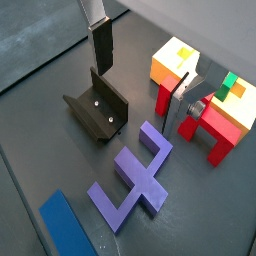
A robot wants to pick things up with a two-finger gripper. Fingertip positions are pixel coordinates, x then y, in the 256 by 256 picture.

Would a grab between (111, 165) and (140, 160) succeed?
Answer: Yes

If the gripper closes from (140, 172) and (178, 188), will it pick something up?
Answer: No

